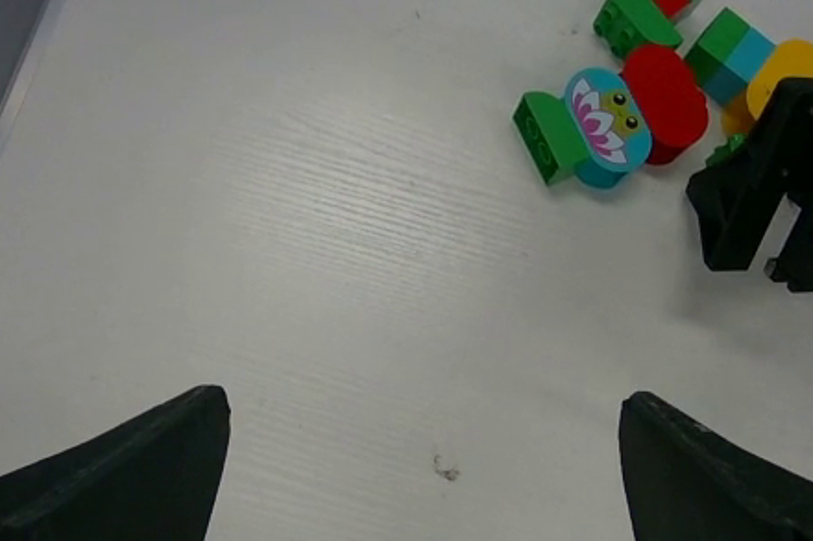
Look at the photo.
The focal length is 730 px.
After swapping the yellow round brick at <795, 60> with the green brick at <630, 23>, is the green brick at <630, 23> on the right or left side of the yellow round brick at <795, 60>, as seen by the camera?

Right

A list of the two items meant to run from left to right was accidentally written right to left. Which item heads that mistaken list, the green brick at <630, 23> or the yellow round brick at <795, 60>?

The yellow round brick

